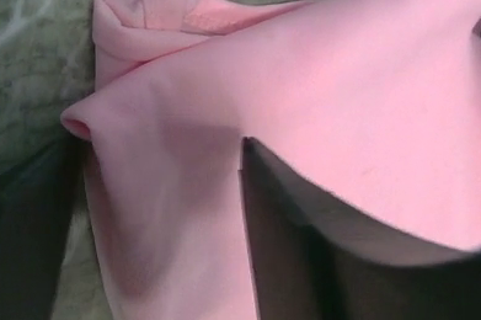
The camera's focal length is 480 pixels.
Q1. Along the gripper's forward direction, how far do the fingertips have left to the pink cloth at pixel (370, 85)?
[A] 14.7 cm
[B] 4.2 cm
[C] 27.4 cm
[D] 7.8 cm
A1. B

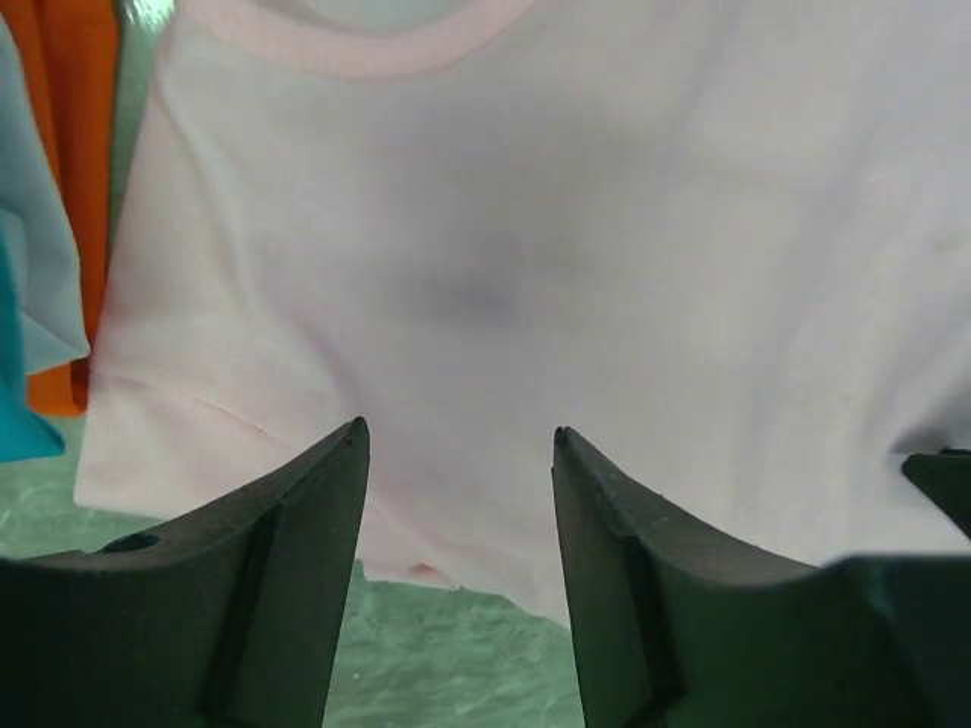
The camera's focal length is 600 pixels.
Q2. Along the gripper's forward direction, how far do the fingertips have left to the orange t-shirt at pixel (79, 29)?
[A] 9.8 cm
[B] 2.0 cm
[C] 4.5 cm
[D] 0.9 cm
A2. A

